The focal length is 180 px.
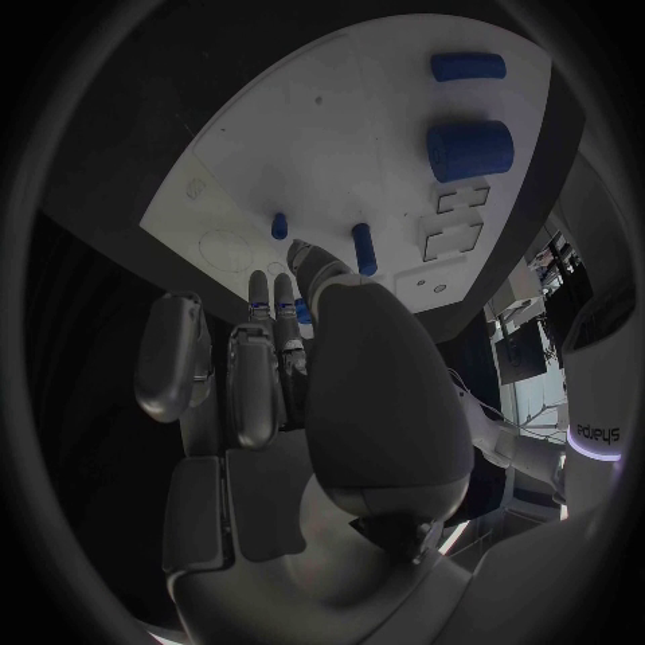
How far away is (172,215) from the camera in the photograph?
12.4 centimetres

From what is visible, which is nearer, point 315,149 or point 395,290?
point 315,149

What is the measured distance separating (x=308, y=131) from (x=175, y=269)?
21.0 cm

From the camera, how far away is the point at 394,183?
125 mm

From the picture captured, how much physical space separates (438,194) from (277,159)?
0.131 m

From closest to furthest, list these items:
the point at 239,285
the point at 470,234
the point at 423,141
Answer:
the point at 423,141 < the point at 470,234 < the point at 239,285

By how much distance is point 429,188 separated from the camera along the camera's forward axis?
0.126 metres

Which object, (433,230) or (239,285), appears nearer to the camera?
(433,230)

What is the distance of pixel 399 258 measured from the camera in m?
0.211

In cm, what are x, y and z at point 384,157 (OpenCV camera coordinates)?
(4.9, -9.7, 10.7)

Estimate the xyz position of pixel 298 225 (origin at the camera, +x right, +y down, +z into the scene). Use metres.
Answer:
(-0.016, -0.066, 0.146)

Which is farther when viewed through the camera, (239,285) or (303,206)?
(239,285)

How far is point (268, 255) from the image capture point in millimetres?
191

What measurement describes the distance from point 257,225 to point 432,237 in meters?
0.164

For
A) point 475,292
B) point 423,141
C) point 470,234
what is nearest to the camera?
point 423,141

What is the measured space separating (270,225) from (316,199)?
0.043 m

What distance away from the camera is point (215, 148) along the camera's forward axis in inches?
3.20

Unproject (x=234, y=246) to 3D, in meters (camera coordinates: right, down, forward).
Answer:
(-0.088, -0.064, 0.173)

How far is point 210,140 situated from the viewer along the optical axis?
0.250 ft

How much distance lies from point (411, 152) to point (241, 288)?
233mm

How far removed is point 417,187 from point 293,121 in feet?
0.364

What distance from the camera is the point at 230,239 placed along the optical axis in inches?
6.48

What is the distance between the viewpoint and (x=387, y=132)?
0.299 ft
